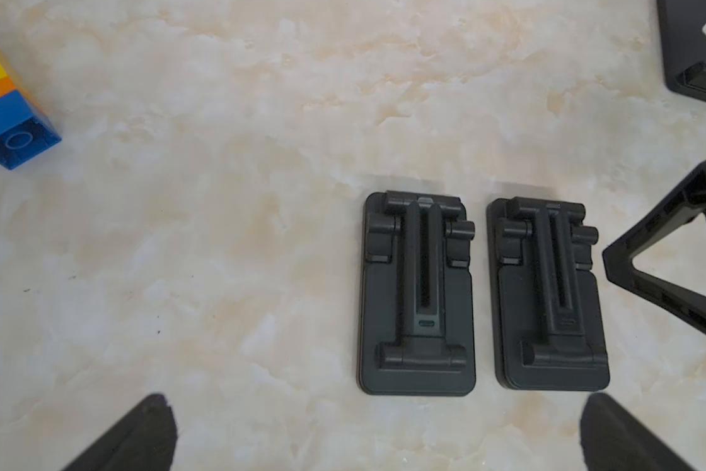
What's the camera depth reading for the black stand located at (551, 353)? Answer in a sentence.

I'd estimate 25.1cm.

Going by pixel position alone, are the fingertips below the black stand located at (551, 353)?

Yes.

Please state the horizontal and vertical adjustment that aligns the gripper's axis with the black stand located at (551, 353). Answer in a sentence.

Move the gripper 10.2cm to the right and 11.1cm down.

